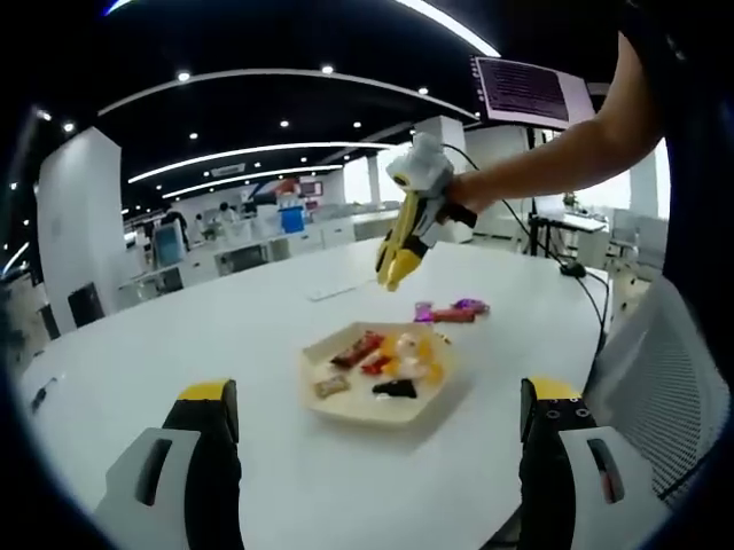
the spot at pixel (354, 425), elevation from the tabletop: 0 millimetres
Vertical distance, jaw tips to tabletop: 141 millimetres
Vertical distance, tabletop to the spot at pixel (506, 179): 252 millimetres
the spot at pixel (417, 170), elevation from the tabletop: 265 millimetres
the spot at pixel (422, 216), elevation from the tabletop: 201 millimetres
